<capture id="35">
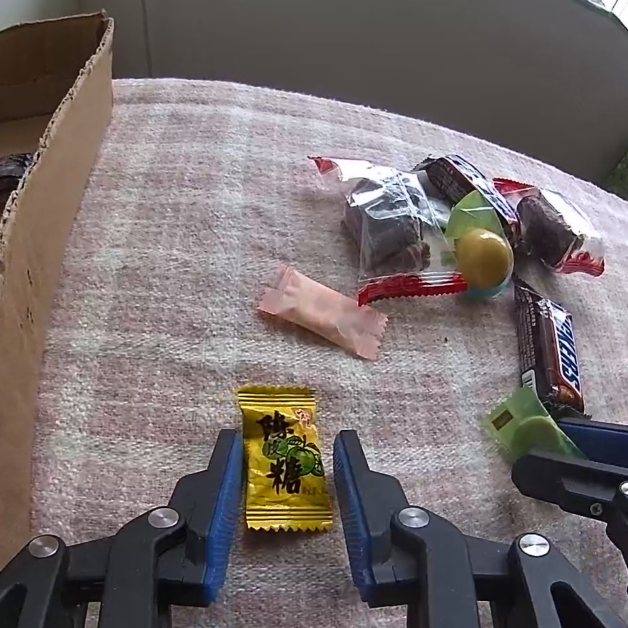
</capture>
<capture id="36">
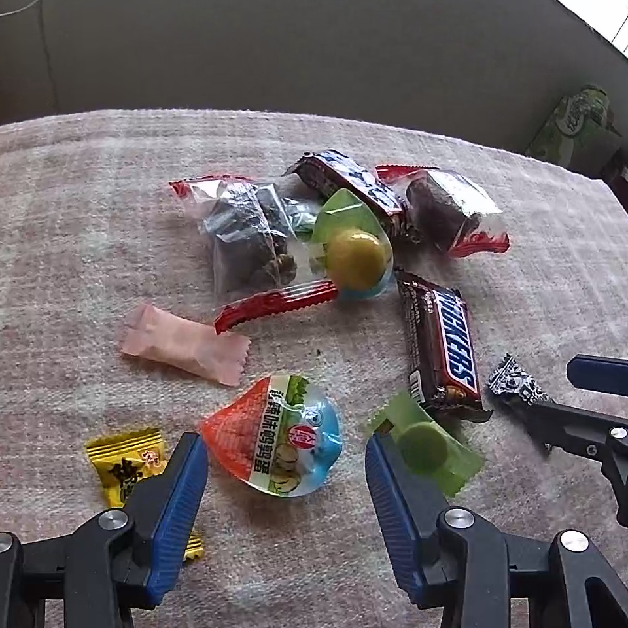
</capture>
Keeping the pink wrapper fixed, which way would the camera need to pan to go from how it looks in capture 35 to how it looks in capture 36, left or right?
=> Right
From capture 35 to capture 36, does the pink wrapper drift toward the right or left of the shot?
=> Left
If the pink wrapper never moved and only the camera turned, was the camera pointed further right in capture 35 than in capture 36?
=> No
